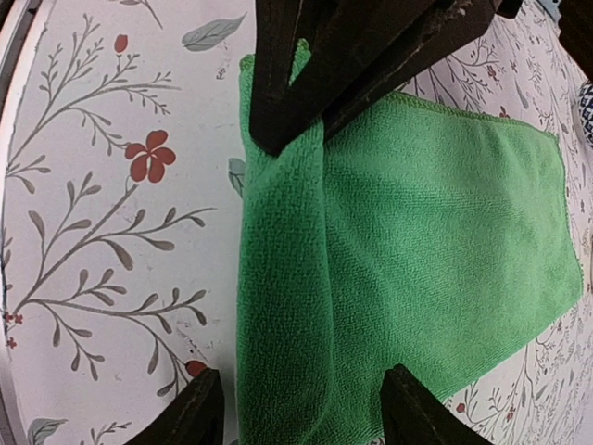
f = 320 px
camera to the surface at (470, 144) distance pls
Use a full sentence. Measured from the camera, the surface at (470, 144) is 0.16 m away.
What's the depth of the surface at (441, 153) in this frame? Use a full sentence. The surface at (441, 153) sits 0.15 m from the camera.
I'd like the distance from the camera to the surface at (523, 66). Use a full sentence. The distance between the lens and the surface at (523, 66) is 0.21 m.
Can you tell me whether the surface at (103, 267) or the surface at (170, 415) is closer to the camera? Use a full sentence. In this photo, of the surface at (103, 267) and the surface at (170, 415), the one closer to the camera is the surface at (170, 415).
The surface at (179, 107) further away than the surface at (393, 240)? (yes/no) no
